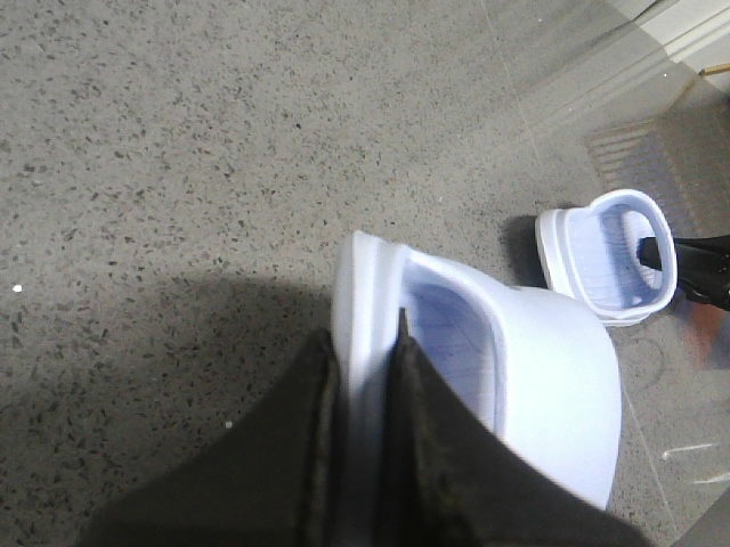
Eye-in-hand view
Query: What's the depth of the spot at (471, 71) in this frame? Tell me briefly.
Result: 453 millimeters or so.
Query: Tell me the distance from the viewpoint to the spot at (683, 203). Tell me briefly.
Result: 727 millimeters.
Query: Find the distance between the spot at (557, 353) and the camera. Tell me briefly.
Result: About 170 millimeters.
